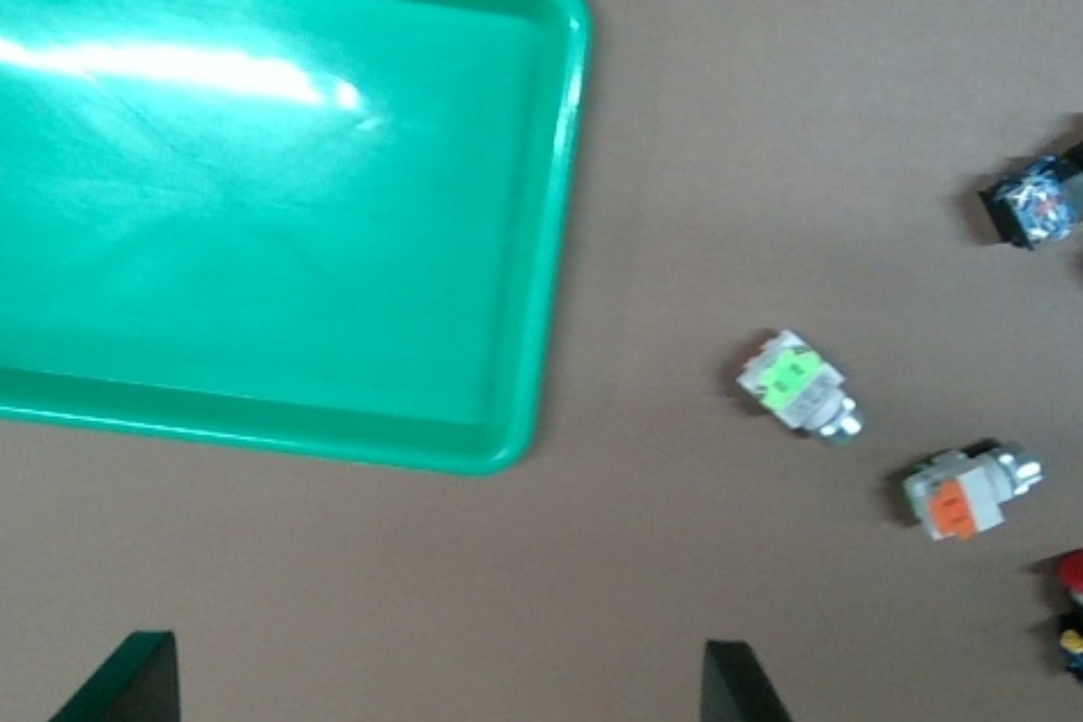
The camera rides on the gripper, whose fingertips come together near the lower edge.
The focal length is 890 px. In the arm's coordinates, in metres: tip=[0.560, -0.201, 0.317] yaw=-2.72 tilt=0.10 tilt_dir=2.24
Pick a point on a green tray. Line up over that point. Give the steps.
Green tray: pixel (217, 182)
Going straight down, the gripper lands at: (463, 362)
Error right in the picture ≈ -0.125 m
Error up in the picture ≈ 0.099 m
Picture right, in the arm's axes = (cos(yaw), sin(yaw)) = (cos(-2.72), sin(-2.72)) = (-0.912, -0.409)
Picture up, in the arm's axes = (-sin(yaw), cos(yaw)) = (0.409, -0.912)
Move = error right × picture right + error up × picture up = -0.125 × (-0.912, -0.409) + 0.099 × (0.409, -0.912) = (0.154, -0.039) m
Target = tip + move = (0.560, -0.201) + (0.154, -0.039) = (0.714, -0.240) m
Distance to move = √(0.154² + (-0.039)²) = 0.159 m
Lined up before moving (within 0.02 m)? 0.159 ≥ 0.02, so no
